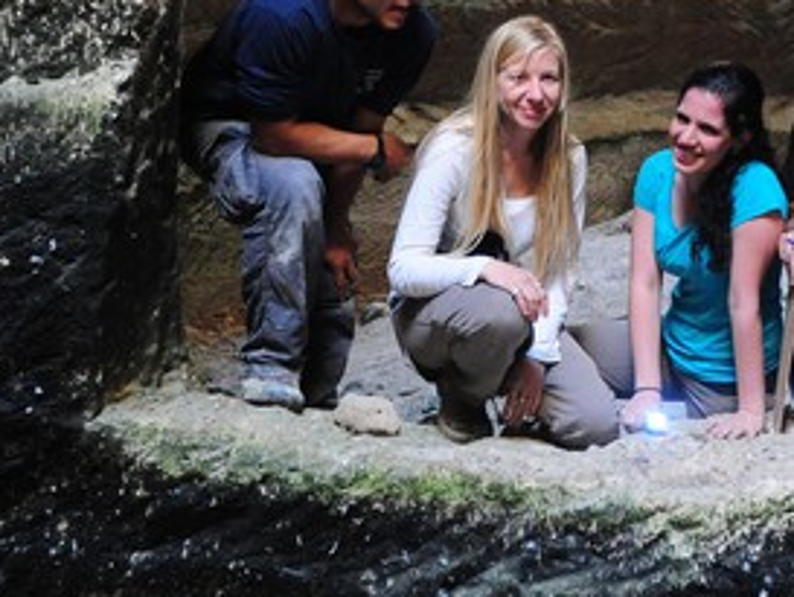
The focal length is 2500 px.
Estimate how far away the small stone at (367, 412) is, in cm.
335.7
